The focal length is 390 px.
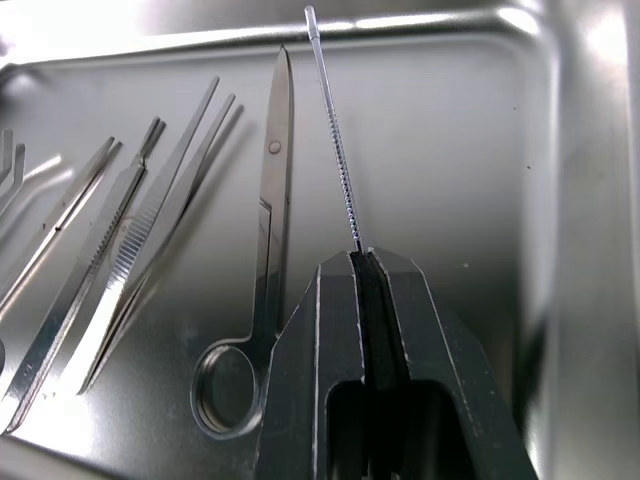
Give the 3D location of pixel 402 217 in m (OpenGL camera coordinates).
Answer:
(0.022, 0.005, -0.110)

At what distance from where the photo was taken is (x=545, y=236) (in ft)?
0.319

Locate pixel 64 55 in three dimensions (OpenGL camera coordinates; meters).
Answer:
(-0.130, 0.091, -0.197)

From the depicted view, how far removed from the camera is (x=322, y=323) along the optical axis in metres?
0.066

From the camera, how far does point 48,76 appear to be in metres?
0.198

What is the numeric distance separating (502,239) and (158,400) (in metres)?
0.101

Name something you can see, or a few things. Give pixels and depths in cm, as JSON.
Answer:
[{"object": "thin probe", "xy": [336, 130], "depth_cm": 12.4}]

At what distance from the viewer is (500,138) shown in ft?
0.366

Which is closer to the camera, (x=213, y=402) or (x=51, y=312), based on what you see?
(x=213, y=402)

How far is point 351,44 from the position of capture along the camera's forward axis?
0.449 ft

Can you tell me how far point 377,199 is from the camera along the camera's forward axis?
0.113 metres

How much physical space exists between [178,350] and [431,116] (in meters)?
0.101

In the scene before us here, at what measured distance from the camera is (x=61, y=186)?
6.16 inches

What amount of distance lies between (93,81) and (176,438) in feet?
0.543

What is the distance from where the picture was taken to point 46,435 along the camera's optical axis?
0.111 metres

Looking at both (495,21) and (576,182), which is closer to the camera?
(576,182)

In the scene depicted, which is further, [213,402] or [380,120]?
[380,120]

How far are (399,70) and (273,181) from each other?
0.055 meters
